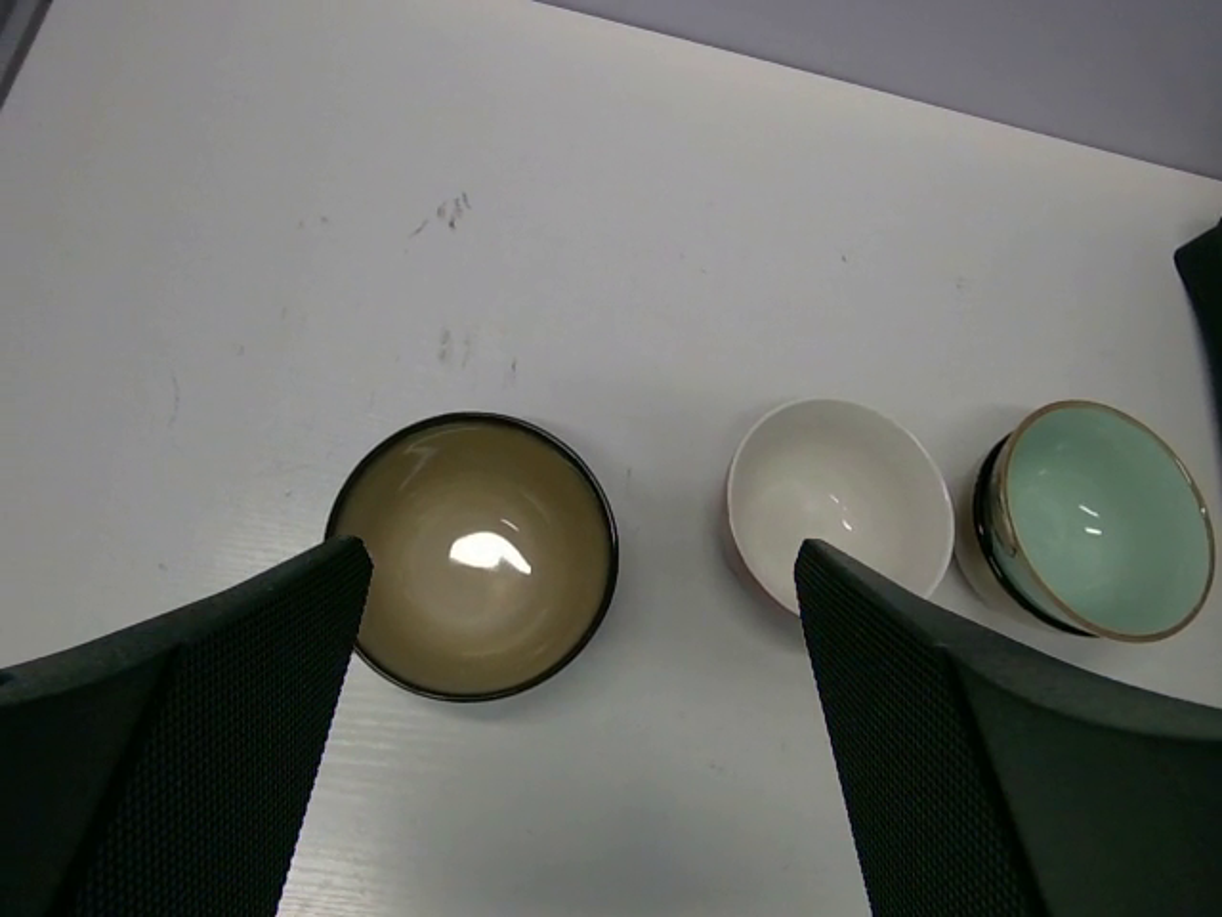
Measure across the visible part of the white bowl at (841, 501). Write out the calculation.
Physical span ≈ 10.8 cm
Opposite edges: (728, 516), (946, 488)
Apparent span = √((946 − 728)² + (516 − 488)²) = 220 px
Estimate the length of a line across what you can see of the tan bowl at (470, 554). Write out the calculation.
Physical span ≈ 12.1 cm
Opposite edges: (441, 418), (515, 693)
Apparent span = √((515 − 441)² + (693 − 418)²) = 285 px
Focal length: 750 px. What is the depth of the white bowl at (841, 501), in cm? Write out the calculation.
Depth = focal length × physical span ÷ apparent span = 750 × 10.8 ÷ 220 = 36.8 cm
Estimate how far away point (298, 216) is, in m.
0.418
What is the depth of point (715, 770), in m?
0.370
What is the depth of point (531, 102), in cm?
46.8
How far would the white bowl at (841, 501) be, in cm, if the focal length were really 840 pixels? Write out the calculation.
Depth = focal length × physical span ÷ apparent span = 840 × 10.8 ÷ 220 = 41.2 cm
